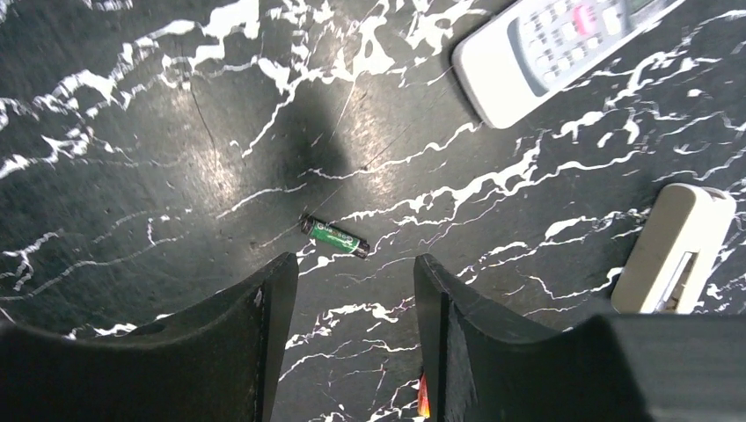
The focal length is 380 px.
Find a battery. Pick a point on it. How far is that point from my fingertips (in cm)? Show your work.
Where the fingertips would meet: pixel (353, 260), depth ≈ 14.9 cm
Battery: pixel (314, 228), depth ≈ 22.8 cm
Forward = object depth − fingertip depth = 22.8 − 14.9 = 7.9 cm
Right of the fingertips ≈ -2.7 cm
Down from the fingertips ≈ -1.0 cm
Straight-line distance = √(forward² + right² + down²) = √(7.9² + (-2.7)² + (-1.0)²) = 8.4 cm
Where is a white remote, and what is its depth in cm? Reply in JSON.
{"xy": [544, 41], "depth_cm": 20.2}
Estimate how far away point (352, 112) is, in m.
0.21
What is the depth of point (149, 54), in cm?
18.3
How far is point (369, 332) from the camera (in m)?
0.27
